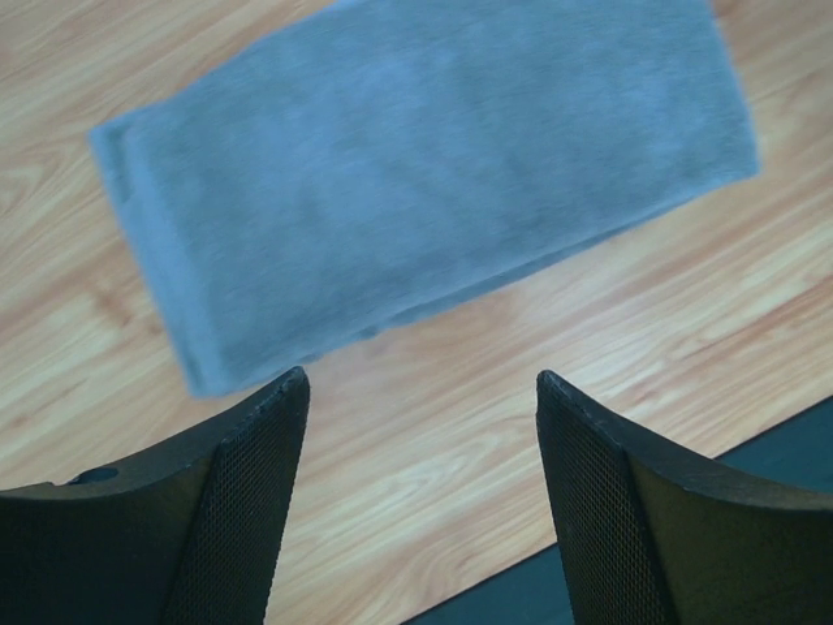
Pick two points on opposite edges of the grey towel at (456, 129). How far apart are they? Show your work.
Actual span ≈ 37.2 cm
Endpoints: (140, 261), (712, 23)
Apparent span = √((712 − 140)² + (261 − 23)²) = 620 px
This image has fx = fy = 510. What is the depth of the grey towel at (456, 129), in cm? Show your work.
Depth = focal length × actual span ÷ apparent span = 510 × 37.2 ÷ 620 = 30.6 cm
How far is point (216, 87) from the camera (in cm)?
30.3
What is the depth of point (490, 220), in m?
0.300
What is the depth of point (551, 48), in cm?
29.4
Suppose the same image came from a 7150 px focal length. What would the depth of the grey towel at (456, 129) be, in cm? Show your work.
Depth = focal length × actual span ÷ apparent span = 7150 × 37.2 ÷ 620 = 429.0 cm
